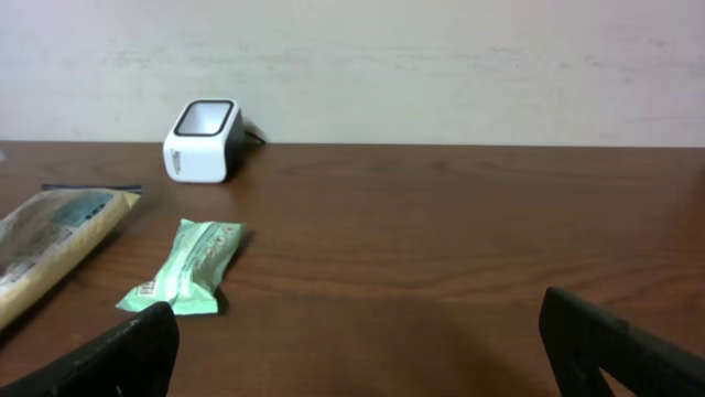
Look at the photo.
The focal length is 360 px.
Question: How far ahead, along the approach direction, is the pale green pouch from the gripper fingers? Reply in plain English.
Answer: Only counting the approach direction, the pale green pouch is forward of the fingertip plane by 15.8 cm.

Question: How far ahead, along the approach direction, is the packet located at (57, 226) from the gripper fingers? Reply in plain English.
Answer: Only counting the approach direction, the packet located at (57, 226) is forward of the fingertip plane by 23.1 cm.

Question: For alignment with the packet located at (57, 226), what lateral step should the arm take? Reply in plain English.
Answer: The sideways correction needed to align the end effector with the packet located at (57, 226) is 28.9 cm to the left.

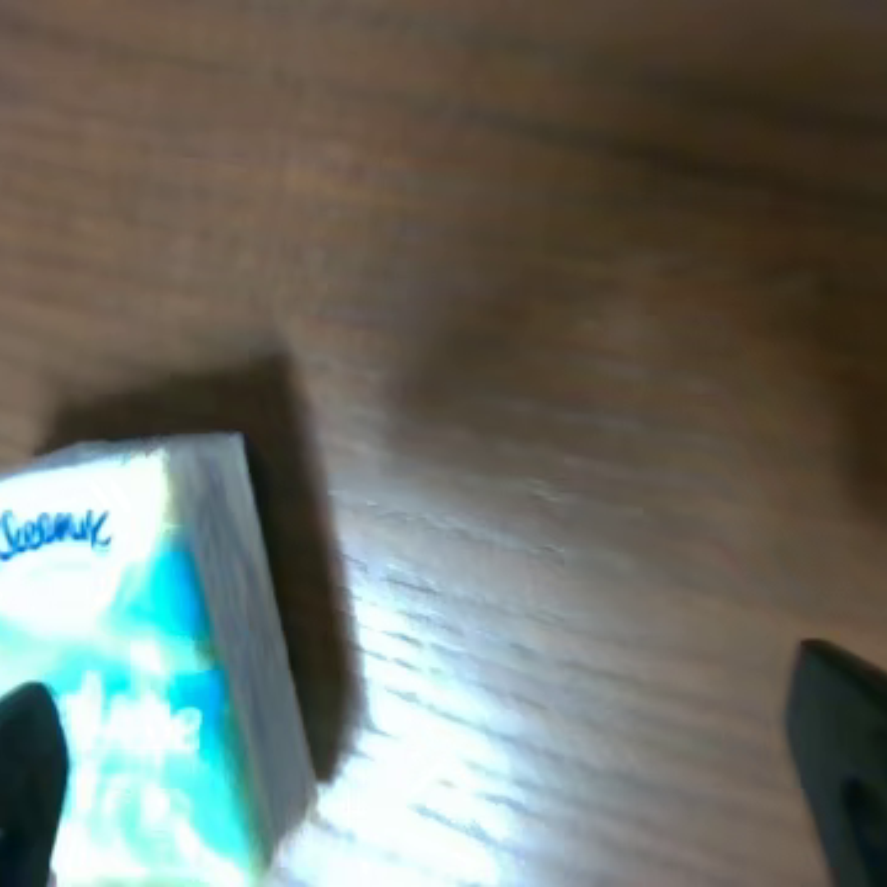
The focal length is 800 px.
Question: How far ahead, along the approach direction, is the tissue pack located at (97, 545) from the gripper fingers? Reply in plain English.
Answer: Only counting the approach direction, the tissue pack located at (97, 545) is forward of the fingertip plane by 3.9 cm.

Question: For alignment with the tissue pack located at (97, 545), what lateral step should the arm take? Reply in plain English.
Answer: The sideways correction needed to align the end effector with the tissue pack located at (97, 545) is 4.9 cm to the left.

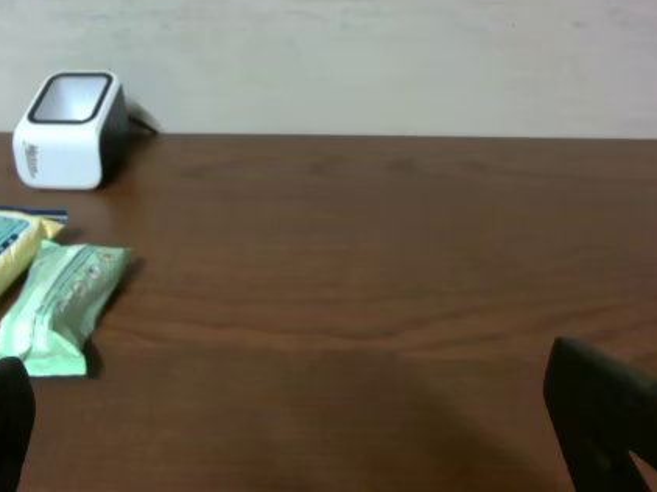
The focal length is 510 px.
Question: How far ahead, along the approach direction, is the pale green pouch from the gripper fingers? Reply in plain English.
Answer: Only counting the approach direction, the pale green pouch is forward of the fingertip plane by 15.9 cm.

Question: For alignment with the pale green pouch, what lateral step should the arm take? Reply in plain English.
Answer: The sideways correction needed to align the end effector with the pale green pouch is 13.0 cm to the left.

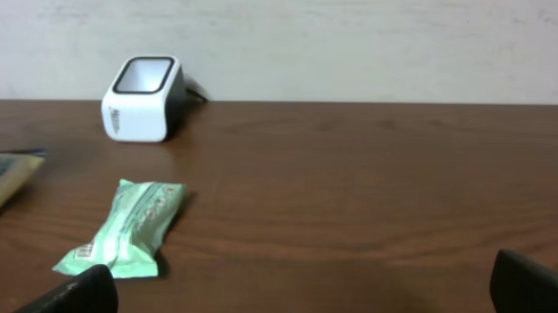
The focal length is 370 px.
Question: How far ahead, along the approach direction, is the pale green pouch from the gripper fingers? Reply in plain English.
Answer: Only counting the approach direction, the pale green pouch is forward of the fingertip plane by 15.8 cm.

Question: For alignment with the pale green pouch, what lateral step should the arm take? Reply in plain English.
Answer: The sideways correction needed to align the end effector with the pale green pouch is 13.0 cm to the left.

